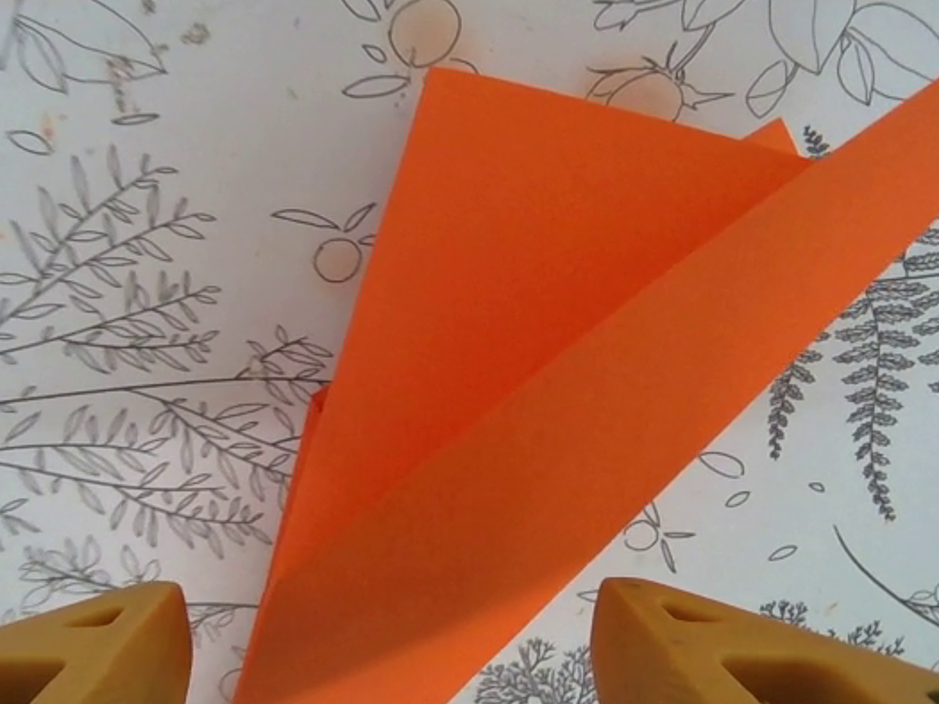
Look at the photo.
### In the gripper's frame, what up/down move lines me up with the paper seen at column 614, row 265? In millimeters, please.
34 mm up.

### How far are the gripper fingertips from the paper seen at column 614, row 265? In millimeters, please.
68 mm.

